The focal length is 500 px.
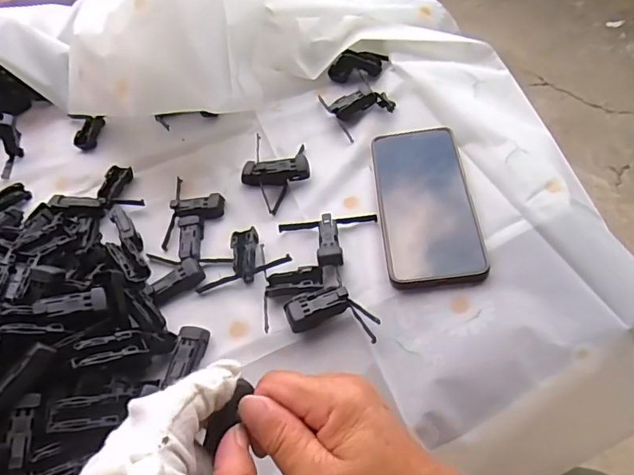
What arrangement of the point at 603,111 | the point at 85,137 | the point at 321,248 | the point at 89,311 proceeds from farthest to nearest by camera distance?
the point at 603,111
the point at 85,137
the point at 321,248
the point at 89,311

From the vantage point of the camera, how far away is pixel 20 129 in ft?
1.95

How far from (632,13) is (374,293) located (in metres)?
1.54

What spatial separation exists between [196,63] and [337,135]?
149mm

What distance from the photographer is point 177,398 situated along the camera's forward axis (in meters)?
0.23

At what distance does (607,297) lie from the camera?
0.35m

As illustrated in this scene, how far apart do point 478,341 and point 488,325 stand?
0.60 inches

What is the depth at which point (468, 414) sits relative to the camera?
1.076 ft

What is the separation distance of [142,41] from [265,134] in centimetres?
14.1

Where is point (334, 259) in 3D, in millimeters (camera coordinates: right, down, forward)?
(14, 18, 398)

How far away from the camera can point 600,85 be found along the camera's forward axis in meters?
1.23

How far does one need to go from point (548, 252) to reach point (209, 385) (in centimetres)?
27.5

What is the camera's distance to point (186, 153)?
1.708ft

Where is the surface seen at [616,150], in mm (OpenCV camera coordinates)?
(698, -203, 1139)

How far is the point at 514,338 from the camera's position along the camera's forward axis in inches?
13.60

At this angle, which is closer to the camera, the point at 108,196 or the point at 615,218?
the point at 108,196

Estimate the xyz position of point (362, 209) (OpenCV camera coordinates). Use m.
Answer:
(0.040, -0.024, 0.438)

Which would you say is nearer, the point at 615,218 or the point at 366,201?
the point at 366,201

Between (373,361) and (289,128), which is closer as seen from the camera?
(373,361)

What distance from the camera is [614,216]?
1036 millimetres

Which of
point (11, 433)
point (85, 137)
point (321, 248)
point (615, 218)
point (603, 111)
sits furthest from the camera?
point (603, 111)

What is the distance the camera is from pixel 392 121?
50.1cm

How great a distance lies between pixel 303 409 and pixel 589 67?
52.14 inches
